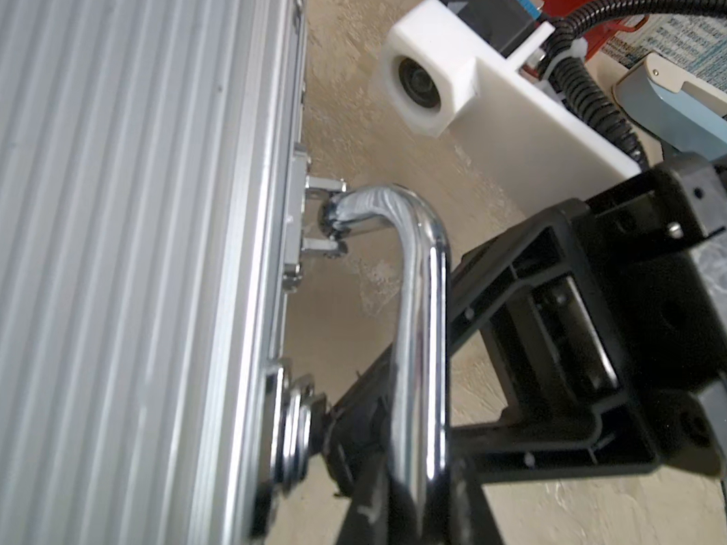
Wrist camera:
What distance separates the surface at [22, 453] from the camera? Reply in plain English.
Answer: From the viewpoint of this photo, the surface at [22, 453] is 7.9 centimetres away.
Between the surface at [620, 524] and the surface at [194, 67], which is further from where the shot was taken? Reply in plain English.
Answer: Of the surface at [194, 67] and the surface at [620, 524], the camera is farther from the surface at [620, 524].
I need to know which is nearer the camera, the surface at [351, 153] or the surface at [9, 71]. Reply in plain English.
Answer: Looking at the surface at [351, 153] and the surface at [9, 71], what sits nearer the lens is the surface at [9, 71].
